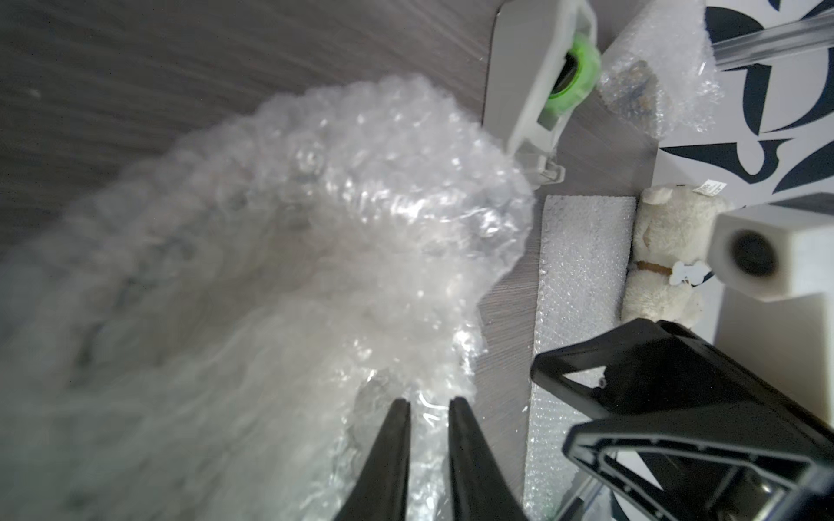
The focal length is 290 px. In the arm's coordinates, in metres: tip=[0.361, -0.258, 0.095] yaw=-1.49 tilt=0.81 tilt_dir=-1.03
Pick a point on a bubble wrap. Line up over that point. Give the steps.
Bubble wrap: pixel (586, 225)
Spot straight below the gripper: (326, 343)
Offset right in the image ≈ 0.327 m
Offset up in the image ≈ 0.043 m
Image right, in the arm's axes = (cos(yaw), sin(yaw)) = (cos(-1.49), sin(-1.49)) = (0.081, -0.997)
Image up, in the arm's axes = (-sin(yaw), cos(yaw)) = (0.997, 0.081)
Move = offset right × image right + offset up × image up = 0.327 × (0.081, -0.997) + 0.043 × (0.997, 0.081) = (0.069, -0.323) m
New position = tip + move = (0.361, -0.258) + (0.069, -0.323) = (0.430, -0.581) m
Distance to move = √(0.069² + (-0.323)²) = 0.330 m
Lined up before the move (within 0.02 m)? 0.330 ≥ 0.02, so no
